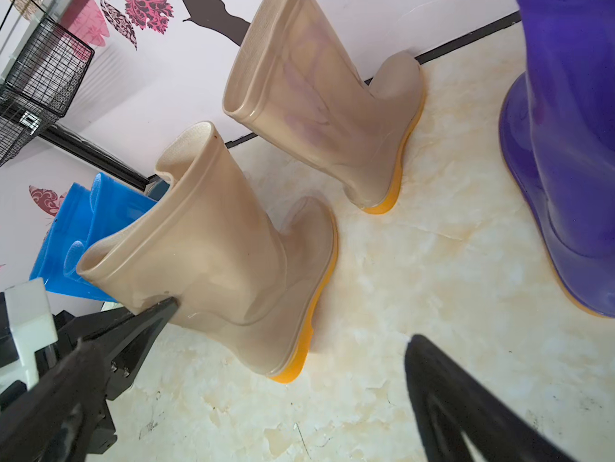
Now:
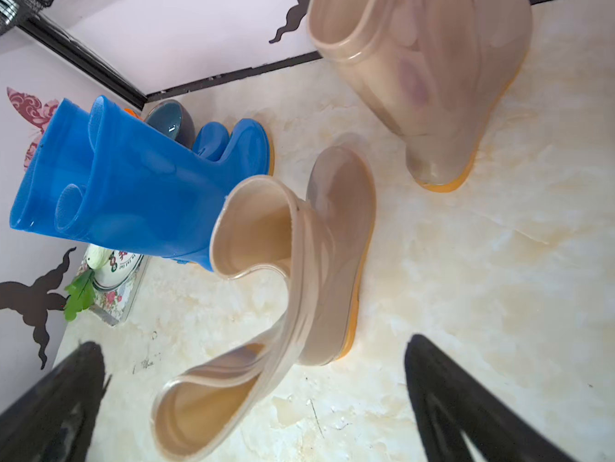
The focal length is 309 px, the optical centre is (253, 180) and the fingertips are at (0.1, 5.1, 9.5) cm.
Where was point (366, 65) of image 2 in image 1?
[260, 121]
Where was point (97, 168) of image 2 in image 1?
[94, 225]
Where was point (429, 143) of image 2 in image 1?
[345, 172]
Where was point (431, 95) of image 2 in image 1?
[330, 136]
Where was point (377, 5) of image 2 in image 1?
[257, 82]
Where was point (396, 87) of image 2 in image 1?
[290, 132]
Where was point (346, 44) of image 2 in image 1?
[242, 109]
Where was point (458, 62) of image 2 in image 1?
[350, 112]
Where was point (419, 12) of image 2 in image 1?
[301, 83]
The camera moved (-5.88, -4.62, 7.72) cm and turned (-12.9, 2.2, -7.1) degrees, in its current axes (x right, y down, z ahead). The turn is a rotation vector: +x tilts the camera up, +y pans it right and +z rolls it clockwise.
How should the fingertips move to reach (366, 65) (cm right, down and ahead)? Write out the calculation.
Match in image 1: (260, 121)
Lens distortion: small
Without the rotation = (260, 121) rotated by (12.9, -2.2, 7.1) degrees = (260, 45)
Disparity in x = 260 - 366 = -106 px
Pixels from centre = 260 - 253 = 7 px
Depth = (focal length · move right - pixels from centre · move ahead) / disparity = (309 · (-5.88) - 7 · 7.72) / (-106) = (-1816.92 - 54.04) / (-106) = -1870.96 / (-106) = 17.7 cm
Right of the camera ≈ 6.4 cm
Down from the camera ≈ -6.1 cm
Offset = (right, down, depth) - fingertips = (6.4, -6.1, 17.7) - (0.1, 5.1, 9.5) = (6.3, -11.2, 8.2) cm
Between the fingers? no
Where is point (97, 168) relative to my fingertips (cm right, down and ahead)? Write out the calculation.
Match in image 1: (94, 225)
Lens distortion: small, but non-square pixels can throw off triangulation
Depth ≈ 26.5 cm
Right of the camera = (x - centre x) · depth / focal length = (97 - 253) · 26.5 / 309 = -13.4 cm
Down from the camera = (y - centre y) · depth / focal length = (168 - 180) · 26.5 / 309 = -1.0 cm
Offset = (right, down, depth) - fingertips = (-13.4, -1.0, 26.5) - (0.1, 5.1, 9.5) = (-13.5, -6.1, 17.0) cm
Between the fingers? no
